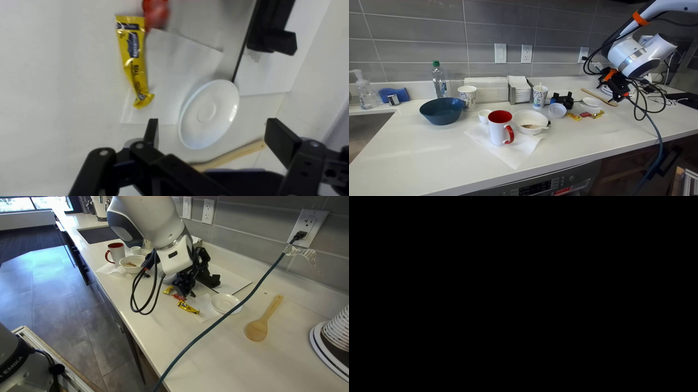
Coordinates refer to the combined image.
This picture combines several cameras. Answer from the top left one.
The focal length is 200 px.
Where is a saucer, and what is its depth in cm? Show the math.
Pixel: (209, 114)
Edge pixels: (182, 143), (234, 84)
Apparent size = √((234 − 182)² + (143 − 84)²) = 79 px
True size ≈ 12.2 cm
Distance from the camera = focal length × true size ÷ apparent size = 200 × 12.2 ÷ 79 = 30.9 cm
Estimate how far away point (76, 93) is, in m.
0.202
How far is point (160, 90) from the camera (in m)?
0.256
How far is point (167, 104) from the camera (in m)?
0.273
